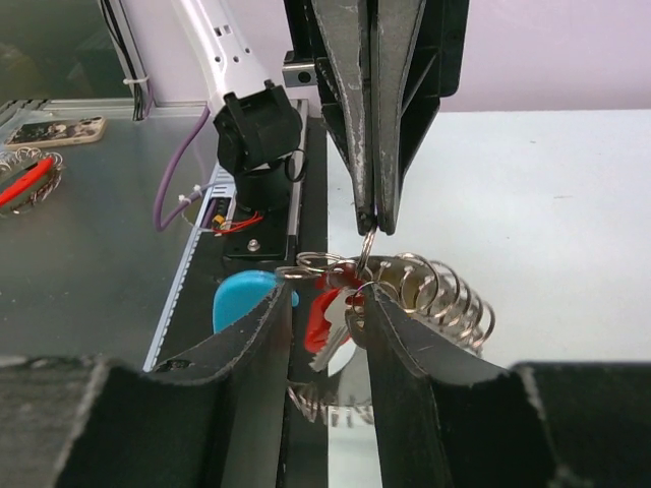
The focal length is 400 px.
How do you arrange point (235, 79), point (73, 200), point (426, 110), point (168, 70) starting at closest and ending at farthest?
point (426, 110) → point (235, 79) → point (73, 200) → point (168, 70)

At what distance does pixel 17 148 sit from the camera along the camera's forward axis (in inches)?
24.12

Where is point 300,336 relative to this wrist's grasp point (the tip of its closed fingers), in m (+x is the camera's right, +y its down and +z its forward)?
(-0.026, 0.067, 0.222)

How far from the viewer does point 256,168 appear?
439 mm

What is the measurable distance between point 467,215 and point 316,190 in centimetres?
19.9

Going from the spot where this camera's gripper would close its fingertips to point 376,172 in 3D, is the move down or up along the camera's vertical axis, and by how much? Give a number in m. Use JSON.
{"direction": "up", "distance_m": 0.041}

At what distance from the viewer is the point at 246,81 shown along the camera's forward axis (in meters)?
0.402

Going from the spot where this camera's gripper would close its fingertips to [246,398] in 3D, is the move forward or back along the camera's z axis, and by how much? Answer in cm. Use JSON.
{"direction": "back", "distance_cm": 8.0}

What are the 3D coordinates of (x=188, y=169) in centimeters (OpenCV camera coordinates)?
(-20.7, -11.3, 58.1)

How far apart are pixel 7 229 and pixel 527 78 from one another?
0.830 metres

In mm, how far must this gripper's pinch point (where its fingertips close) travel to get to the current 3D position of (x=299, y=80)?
106

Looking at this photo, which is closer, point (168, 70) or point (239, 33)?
point (239, 33)

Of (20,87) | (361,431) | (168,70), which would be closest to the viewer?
(361,431)

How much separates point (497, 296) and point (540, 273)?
6.2 centimetres

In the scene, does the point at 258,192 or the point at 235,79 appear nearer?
the point at 235,79

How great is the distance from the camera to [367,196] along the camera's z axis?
133 mm

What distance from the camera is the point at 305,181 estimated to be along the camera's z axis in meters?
0.559

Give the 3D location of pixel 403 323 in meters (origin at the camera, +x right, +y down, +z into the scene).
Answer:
(0.019, 0.020, 0.101)

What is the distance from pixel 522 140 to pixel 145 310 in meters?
0.585

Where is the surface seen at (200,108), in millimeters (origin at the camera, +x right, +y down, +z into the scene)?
(-232, -249, 713)

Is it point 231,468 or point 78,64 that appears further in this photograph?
point 78,64

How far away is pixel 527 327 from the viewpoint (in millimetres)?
381

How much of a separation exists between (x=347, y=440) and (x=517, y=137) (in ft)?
1.761

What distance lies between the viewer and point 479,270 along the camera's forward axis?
0.433 meters

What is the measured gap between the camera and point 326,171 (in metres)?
0.575

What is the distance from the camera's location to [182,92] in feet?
2.349

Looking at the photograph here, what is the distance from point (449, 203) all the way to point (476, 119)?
0.247 metres
